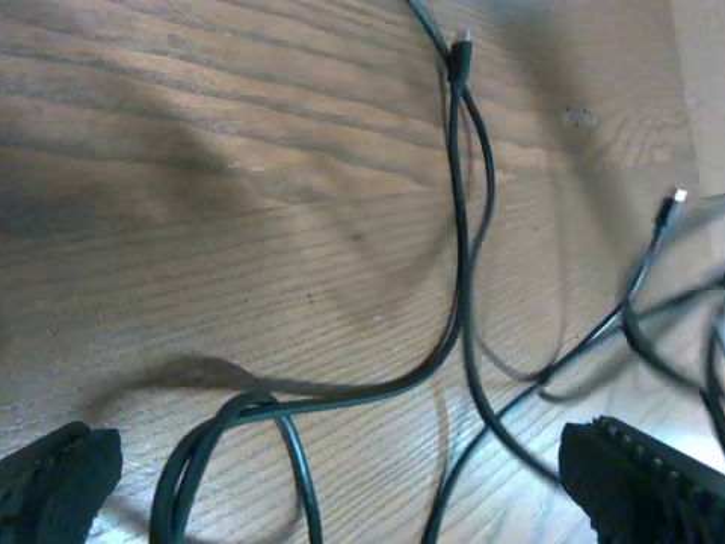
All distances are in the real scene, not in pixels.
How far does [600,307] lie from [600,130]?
172 mm

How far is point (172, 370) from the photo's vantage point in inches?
5.73

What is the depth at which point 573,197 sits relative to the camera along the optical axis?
0.40 metres

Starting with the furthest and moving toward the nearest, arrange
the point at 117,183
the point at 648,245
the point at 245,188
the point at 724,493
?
the point at 648,245 > the point at 245,188 > the point at 117,183 > the point at 724,493

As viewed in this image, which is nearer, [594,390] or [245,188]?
[245,188]

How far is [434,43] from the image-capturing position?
27.4 cm

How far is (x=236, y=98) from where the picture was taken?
17.3 cm

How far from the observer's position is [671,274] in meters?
0.60

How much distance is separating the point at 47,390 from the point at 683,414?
646 mm

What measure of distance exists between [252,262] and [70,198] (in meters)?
0.06

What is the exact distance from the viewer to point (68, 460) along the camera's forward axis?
0.08 metres

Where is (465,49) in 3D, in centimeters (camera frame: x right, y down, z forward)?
(5.8, -12.6, 27.9)

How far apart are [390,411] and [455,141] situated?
151 mm

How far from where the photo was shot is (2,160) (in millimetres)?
119

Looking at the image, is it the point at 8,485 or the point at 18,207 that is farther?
the point at 18,207

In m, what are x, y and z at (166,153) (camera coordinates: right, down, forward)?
(-0.062, -0.037, 0.152)

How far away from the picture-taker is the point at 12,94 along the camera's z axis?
0.402ft
